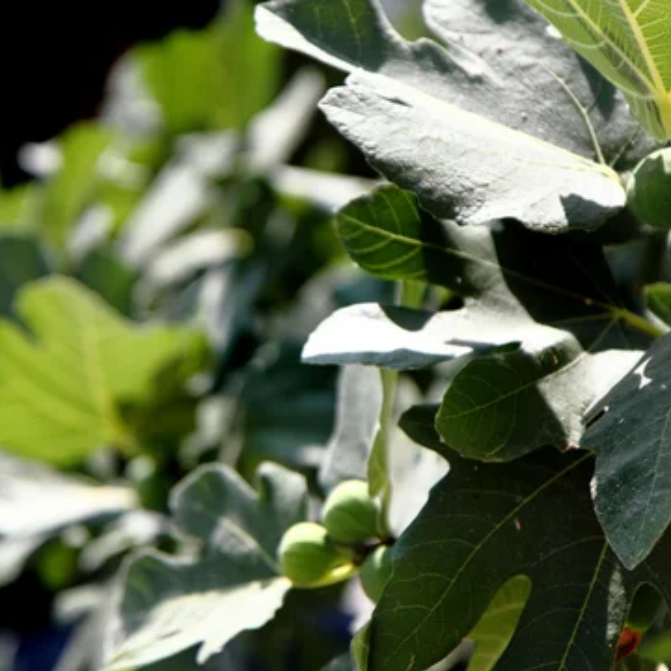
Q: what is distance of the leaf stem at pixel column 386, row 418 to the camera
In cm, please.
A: Approximately 70.8 cm.
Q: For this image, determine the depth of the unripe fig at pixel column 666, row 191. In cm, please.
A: Estimated at 63.5 cm.
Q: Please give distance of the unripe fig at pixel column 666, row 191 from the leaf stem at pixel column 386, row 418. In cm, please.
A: It comes to 14.4 cm.
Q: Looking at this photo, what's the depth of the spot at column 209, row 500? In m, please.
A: 0.811 m or so.
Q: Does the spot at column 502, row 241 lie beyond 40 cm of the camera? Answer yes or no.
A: yes
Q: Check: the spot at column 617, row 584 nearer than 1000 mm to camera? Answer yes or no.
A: yes
